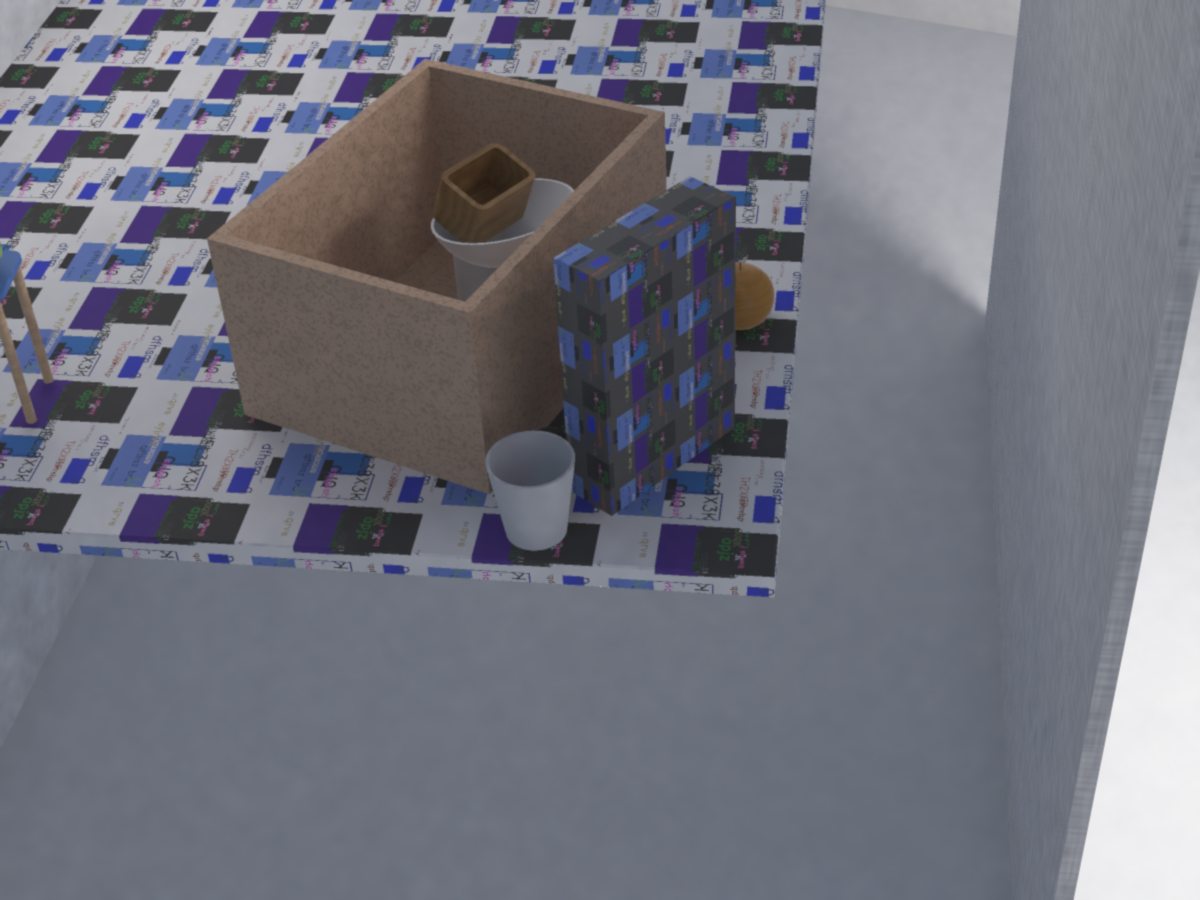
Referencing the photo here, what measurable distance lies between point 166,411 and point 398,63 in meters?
0.778

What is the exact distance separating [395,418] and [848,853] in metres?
0.996

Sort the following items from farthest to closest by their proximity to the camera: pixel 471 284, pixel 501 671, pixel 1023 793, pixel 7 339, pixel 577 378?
pixel 501 671 → pixel 1023 793 → pixel 471 284 → pixel 7 339 → pixel 577 378

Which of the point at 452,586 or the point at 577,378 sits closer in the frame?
the point at 577,378

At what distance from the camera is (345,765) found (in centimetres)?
258.5

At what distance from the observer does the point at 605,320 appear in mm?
1629

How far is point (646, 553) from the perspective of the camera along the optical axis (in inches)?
68.22

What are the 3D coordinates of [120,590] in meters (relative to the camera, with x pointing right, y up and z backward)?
(-0.756, -0.221, -2.882)

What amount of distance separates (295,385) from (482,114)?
40.2 cm

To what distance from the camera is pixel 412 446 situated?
71.72 inches

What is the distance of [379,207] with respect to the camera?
6.642 ft

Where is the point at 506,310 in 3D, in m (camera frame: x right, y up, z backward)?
(-0.089, 0.132, -1.732)

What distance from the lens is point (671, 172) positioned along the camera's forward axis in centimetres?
226.0

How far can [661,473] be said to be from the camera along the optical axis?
180.7 centimetres

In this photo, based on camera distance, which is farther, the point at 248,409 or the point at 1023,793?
the point at 1023,793

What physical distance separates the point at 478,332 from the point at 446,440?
0.474 ft

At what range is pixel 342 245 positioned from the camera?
1979mm
